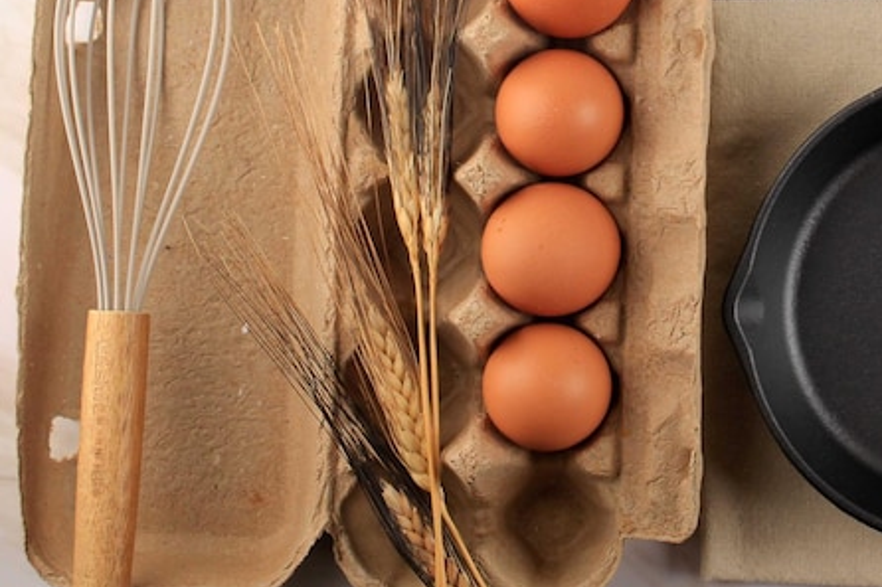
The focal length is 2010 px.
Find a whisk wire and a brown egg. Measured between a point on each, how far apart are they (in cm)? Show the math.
Whisk wire: pixel (131, 85), depth ≈ 68.1 cm
Brown egg: pixel (550, 250), depth ≈ 63.5 cm
Difference in the image plane ≈ 15.3 cm
Depth difference = 68.1 - 63.5 = 4.6 cm
Distance = √(difference in the image plane² + depth difference²) = √(15.3² + 4.6²) = 16.0 cm
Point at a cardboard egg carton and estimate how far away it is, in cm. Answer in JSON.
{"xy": [262, 182], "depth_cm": 68.4}
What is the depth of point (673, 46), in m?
0.657
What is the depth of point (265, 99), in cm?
68.4
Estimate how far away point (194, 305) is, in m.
0.681
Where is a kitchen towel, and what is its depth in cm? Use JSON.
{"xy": [861, 38], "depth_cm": 69.5}
